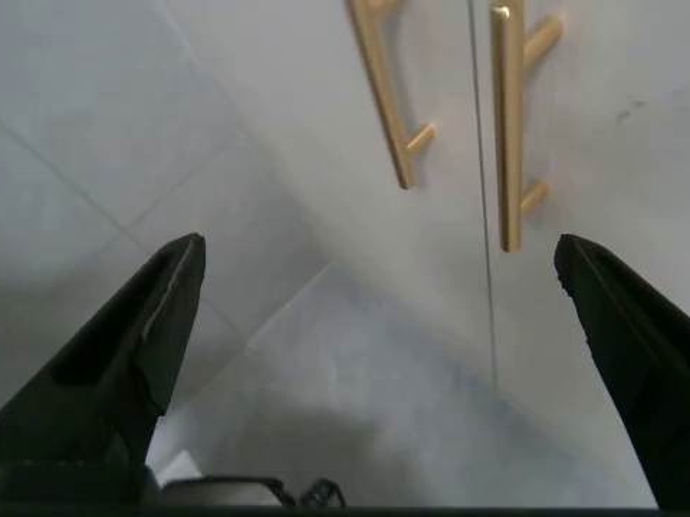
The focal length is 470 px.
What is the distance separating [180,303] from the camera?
0.341 feet

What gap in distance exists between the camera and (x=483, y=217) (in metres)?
0.336

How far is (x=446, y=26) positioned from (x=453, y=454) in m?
0.660

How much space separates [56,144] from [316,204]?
0.324 meters

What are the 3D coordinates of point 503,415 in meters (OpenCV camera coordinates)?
(0.248, 0.245, 0.726)

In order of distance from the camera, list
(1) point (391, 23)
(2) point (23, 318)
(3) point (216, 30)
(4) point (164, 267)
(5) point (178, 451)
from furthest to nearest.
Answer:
(5) point (178, 451), (2) point (23, 318), (3) point (216, 30), (1) point (391, 23), (4) point (164, 267)

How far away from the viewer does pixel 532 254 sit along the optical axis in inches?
12.77

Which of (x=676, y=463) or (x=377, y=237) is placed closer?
(x=676, y=463)

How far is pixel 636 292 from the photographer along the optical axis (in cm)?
9.7

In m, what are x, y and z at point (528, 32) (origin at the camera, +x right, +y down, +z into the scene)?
(0.071, -0.088, 0.180)

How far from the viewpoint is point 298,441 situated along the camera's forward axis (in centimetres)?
80.1

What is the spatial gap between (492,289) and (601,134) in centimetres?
24.2

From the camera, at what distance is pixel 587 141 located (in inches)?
8.12

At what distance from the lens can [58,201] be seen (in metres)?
0.564

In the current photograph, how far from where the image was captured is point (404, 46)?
9.86 inches

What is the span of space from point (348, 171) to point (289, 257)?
1.363ft

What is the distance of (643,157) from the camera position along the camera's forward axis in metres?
0.191

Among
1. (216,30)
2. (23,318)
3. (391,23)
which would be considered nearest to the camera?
(391,23)

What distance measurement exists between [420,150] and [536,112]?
0.112 meters

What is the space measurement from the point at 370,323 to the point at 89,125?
1.806 feet

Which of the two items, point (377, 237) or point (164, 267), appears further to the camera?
point (377, 237)

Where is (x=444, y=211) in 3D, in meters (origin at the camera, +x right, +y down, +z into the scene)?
(0.080, -0.037, 0.375)

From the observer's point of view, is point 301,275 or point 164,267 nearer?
point 164,267
